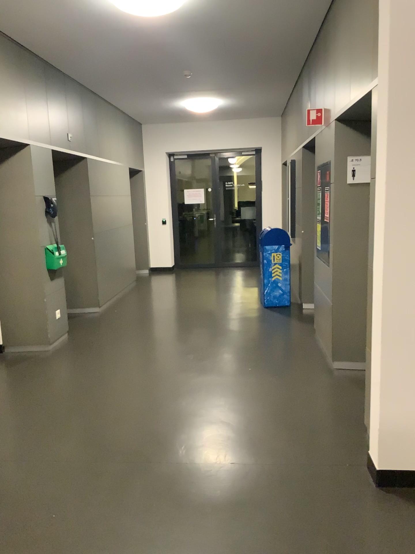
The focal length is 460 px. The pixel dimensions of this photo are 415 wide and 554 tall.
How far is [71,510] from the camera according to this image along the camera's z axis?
229 cm

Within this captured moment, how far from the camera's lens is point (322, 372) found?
3.92 meters

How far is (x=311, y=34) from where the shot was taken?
4211 millimetres

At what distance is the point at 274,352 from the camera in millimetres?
4430

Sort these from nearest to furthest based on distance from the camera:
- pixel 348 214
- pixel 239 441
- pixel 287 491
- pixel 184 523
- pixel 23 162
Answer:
pixel 184 523 < pixel 287 491 < pixel 239 441 < pixel 348 214 < pixel 23 162

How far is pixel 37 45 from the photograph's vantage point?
4258mm

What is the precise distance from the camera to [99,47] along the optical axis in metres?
4.39

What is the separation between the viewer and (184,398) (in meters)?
3.52

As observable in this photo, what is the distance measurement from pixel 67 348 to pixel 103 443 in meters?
2.01

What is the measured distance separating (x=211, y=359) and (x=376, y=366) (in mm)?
2198

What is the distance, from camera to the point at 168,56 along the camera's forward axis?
477cm

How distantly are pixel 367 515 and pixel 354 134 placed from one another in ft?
8.67

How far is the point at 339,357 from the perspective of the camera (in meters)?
3.97

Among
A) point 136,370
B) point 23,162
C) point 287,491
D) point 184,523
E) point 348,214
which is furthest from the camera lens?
point 23,162

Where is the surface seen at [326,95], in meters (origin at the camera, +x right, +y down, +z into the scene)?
(1.00, -1.47, 3.85)

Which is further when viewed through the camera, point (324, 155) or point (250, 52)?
point (250, 52)

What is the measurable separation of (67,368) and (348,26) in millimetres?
3522

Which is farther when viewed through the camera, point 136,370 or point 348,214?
point 136,370

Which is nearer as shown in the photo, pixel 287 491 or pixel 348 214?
pixel 287 491

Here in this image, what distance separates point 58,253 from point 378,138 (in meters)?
3.62

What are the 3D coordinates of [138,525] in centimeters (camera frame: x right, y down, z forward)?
(-32, 120, 218)

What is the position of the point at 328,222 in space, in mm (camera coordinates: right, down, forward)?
(1024, -403, 3869)

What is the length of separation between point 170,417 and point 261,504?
108 cm
